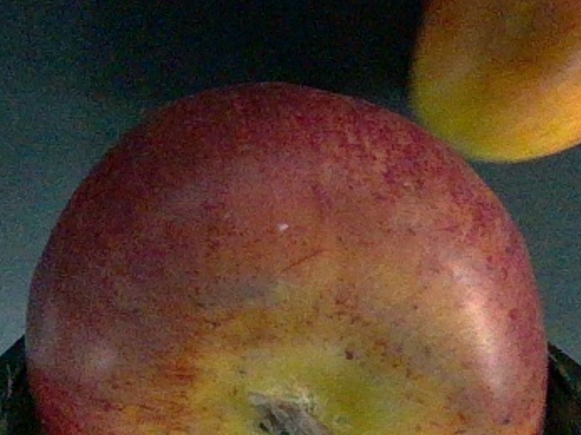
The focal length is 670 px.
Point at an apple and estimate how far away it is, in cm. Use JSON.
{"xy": [287, 340], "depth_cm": 7.1}
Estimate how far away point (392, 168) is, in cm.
7.5
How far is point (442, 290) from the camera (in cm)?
7.2
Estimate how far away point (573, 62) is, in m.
0.13
